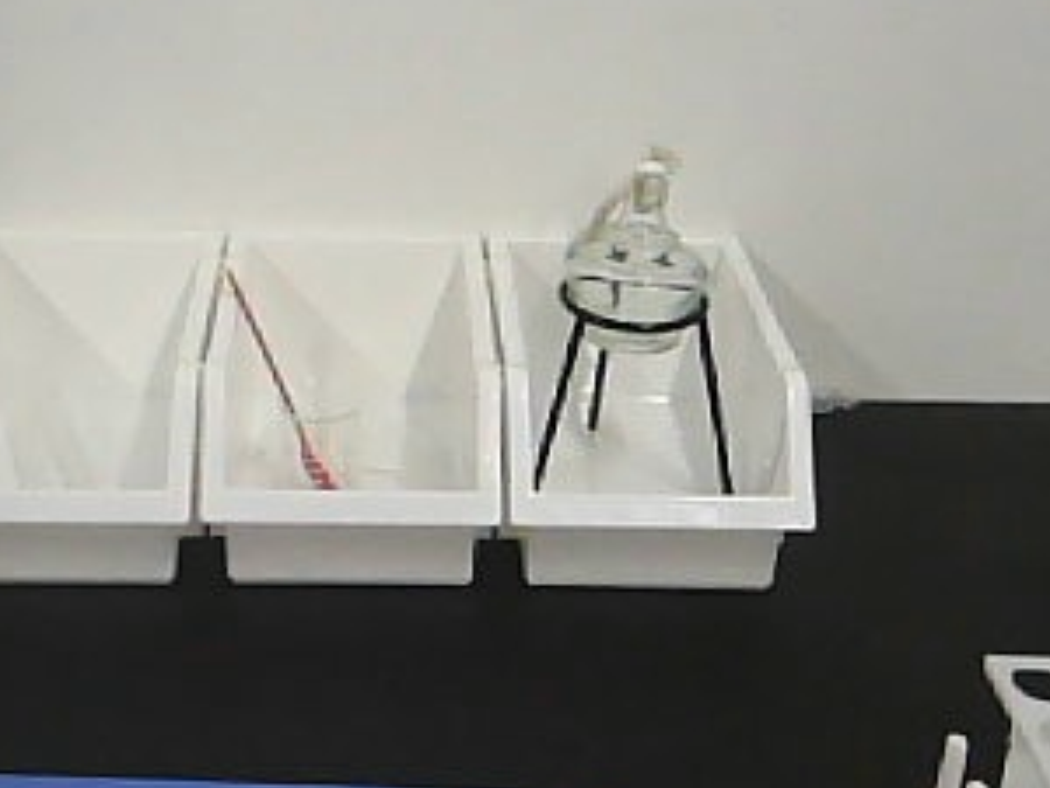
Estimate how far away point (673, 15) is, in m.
0.99
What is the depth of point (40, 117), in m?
1.03
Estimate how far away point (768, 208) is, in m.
1.04
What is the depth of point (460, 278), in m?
1.05
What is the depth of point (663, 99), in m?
1.01
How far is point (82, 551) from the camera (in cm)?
89.7
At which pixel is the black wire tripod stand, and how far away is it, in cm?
(726, 467), 99.4 cm
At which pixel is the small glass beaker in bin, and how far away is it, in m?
(323, 425), 1.043 m
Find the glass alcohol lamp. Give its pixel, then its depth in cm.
(638, 295), 94.0 cm
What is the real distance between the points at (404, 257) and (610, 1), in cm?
19.6
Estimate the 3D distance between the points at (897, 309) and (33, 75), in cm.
54.8
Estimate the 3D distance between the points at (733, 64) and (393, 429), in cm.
29.6
